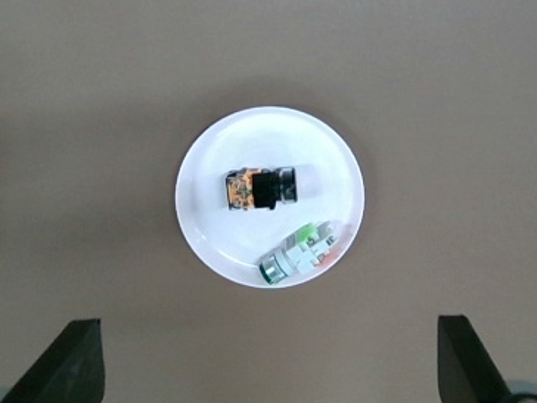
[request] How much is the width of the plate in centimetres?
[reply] 18.5
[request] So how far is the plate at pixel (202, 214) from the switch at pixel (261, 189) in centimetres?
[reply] 7.6
